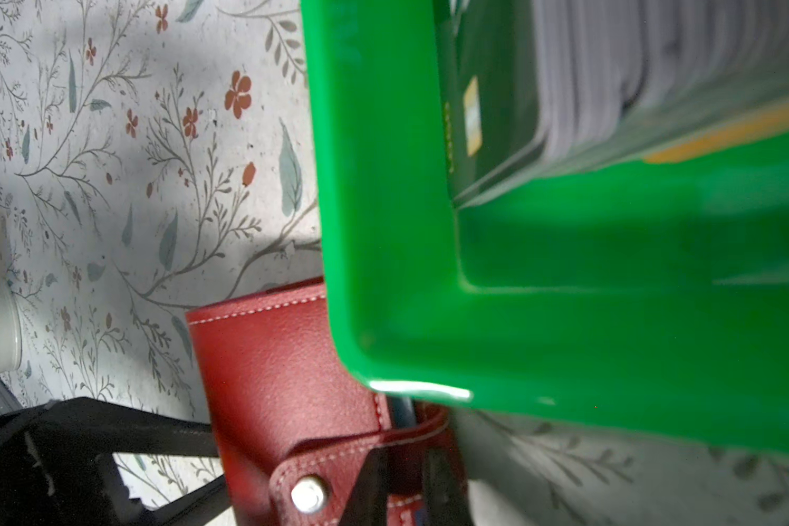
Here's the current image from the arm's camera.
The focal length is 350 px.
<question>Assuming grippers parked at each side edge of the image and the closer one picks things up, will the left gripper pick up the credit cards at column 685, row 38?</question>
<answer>no</answer>
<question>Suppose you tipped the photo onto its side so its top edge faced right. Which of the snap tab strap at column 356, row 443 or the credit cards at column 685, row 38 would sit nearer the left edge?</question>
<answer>the snap tab strap</answer>
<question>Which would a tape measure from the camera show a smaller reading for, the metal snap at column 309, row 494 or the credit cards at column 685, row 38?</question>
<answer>the credit cards</answer>
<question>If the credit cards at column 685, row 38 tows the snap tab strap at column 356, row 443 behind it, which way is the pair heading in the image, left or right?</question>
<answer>right</answer>
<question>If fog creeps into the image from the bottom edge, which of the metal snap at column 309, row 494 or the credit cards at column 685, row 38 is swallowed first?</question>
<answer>the metal snap</answer>
